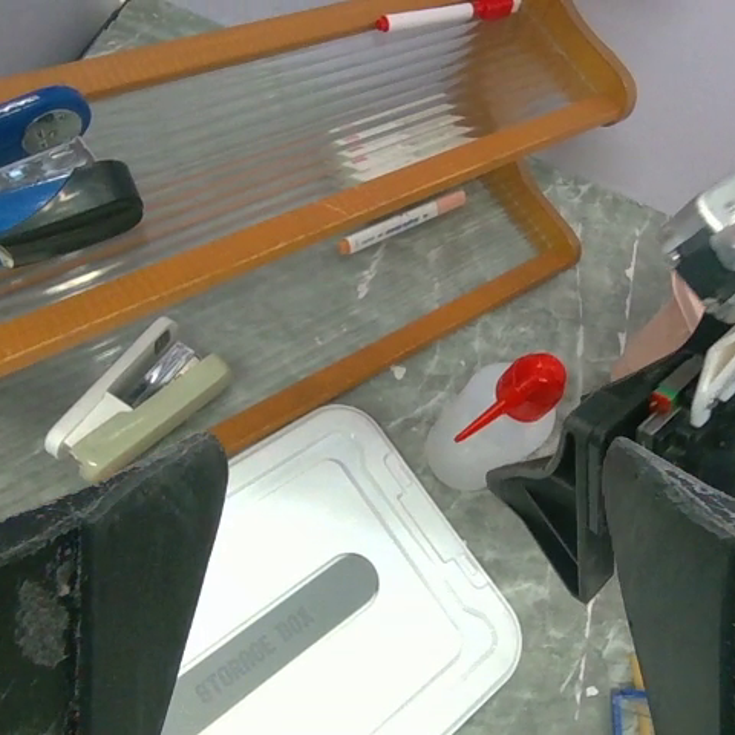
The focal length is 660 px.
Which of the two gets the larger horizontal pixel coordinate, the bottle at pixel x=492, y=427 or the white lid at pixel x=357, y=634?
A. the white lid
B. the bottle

B

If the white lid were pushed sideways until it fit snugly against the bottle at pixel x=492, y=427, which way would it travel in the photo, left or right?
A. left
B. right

B

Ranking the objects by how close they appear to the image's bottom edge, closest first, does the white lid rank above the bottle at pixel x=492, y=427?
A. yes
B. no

A

